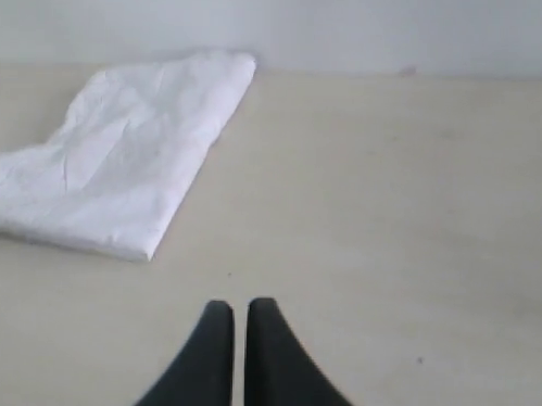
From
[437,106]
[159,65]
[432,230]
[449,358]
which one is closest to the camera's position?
[449,358]

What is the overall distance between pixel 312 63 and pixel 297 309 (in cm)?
36.7

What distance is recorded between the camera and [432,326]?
39.1 centimetres

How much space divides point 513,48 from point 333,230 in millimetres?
291

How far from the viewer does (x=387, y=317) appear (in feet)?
1.32

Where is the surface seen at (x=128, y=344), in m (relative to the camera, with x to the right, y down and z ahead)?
(-0.114, 0.114, 0.428)

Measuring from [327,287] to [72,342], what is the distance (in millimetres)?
216

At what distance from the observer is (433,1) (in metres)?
0.58

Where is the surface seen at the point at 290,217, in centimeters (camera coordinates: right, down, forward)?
(1.8, 1.4, 50.6)

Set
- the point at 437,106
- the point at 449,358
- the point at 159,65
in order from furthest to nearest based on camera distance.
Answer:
1. the point at 159,65
2. the point at 437,106
3. the point at 449,358

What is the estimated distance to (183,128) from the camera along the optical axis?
0.61 metres

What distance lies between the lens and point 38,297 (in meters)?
0.49

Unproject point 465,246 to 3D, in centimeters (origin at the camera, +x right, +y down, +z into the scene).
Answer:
(15.5, 3.5, 44.1)

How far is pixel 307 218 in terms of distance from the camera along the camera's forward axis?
0.50 metres

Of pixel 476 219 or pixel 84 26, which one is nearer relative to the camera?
pixel 476 219

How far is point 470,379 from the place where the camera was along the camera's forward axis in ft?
1.17

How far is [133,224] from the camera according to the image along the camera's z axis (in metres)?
0.50

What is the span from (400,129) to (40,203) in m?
0.39

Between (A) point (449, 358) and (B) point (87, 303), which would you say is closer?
(A) point (449, 358)

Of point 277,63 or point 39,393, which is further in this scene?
point 277,63

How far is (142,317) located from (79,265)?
10.8 cm

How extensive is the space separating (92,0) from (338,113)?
39.2 cm

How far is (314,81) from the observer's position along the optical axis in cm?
70.0
